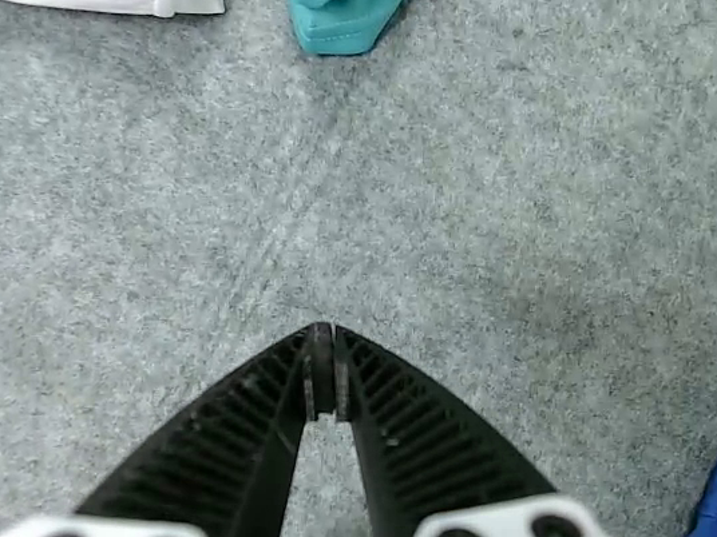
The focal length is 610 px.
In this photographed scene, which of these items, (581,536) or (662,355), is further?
(662,355)

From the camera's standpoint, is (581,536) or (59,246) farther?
(59,246)

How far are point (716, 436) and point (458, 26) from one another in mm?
192

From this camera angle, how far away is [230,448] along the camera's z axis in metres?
0.095

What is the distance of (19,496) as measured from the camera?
236mm

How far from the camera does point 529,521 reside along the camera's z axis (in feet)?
0.253

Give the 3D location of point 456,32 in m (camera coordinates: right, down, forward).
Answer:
(0.039, -0.093, 0.236)

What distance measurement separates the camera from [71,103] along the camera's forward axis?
23.1 centimetres

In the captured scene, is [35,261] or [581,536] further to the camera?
[35,261]

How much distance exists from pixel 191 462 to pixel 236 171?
0.524ft

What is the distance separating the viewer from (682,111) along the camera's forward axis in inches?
9.49

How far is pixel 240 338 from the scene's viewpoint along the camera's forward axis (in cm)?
23.6

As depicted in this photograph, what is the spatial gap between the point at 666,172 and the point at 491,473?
19.6 cm

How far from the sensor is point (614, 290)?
0.242 metres

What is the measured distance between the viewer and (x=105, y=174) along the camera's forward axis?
0.764 feet

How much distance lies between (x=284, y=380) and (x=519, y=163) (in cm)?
15.9

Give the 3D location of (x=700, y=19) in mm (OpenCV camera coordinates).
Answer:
(137, -100, 240)

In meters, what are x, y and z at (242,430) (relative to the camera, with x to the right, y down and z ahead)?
(-0.019, 0.026, 0.099)

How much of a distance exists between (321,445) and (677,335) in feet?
0.482

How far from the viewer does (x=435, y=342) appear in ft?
0.786

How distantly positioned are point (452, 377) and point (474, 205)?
68 millimetres
